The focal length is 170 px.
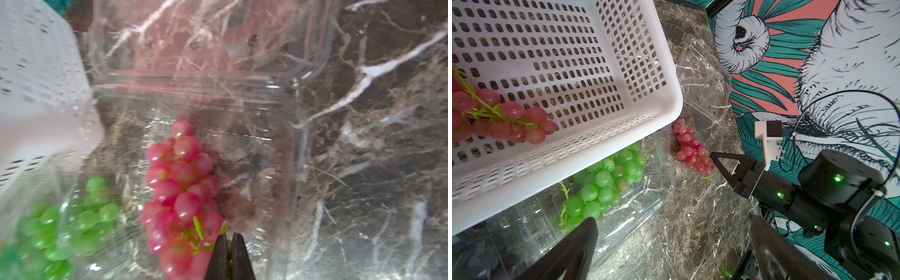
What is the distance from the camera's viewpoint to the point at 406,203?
101 millimetres

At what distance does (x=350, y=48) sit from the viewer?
0.393 ft

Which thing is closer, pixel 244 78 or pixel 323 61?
pixel 323 61

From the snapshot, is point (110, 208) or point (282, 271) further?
point (110, 208)

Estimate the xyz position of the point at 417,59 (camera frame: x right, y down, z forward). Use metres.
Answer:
(0.120, -0.046, 0.104)

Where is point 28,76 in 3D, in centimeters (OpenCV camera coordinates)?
(-17.8, -5.4, 16.1)

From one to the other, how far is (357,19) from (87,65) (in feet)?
1.03

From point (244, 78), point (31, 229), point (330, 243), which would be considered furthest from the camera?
point (31, 229)

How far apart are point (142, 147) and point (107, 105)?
8.1 cm

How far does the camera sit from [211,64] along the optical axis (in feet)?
0.54

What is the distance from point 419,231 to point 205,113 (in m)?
0.17

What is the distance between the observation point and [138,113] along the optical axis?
0.20m

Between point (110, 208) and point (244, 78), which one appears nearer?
point (244, 78)

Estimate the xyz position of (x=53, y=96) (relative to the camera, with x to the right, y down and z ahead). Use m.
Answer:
(-0.169, -0.040, 0.175)

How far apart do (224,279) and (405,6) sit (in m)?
0.18

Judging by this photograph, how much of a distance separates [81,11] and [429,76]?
40.0cm

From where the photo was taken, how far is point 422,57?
104mm

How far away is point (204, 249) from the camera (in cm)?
10.3

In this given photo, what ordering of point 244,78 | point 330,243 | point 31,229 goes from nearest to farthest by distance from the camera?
1. point 330,243
2. point 244,78
3. point 31,229

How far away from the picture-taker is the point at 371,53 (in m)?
0.12

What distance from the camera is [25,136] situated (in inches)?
5.54

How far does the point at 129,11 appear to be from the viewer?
220 millimetres

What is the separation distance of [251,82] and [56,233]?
0.767ft
